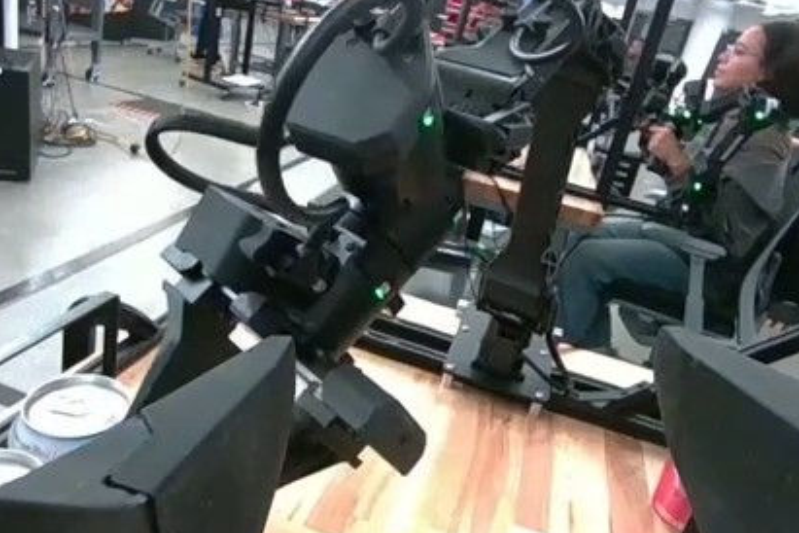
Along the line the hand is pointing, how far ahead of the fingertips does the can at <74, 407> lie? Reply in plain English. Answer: Moving straight along its axis, the tool tip reaches the level of the can at <74, 407> after 193 millimetres.
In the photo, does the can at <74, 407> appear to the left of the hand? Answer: Yes.
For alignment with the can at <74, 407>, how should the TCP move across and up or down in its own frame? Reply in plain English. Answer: To line the gripper up with the can at <74, 407> in its own frame, it should move 189 millimetres to the left and 137 millimetres down.
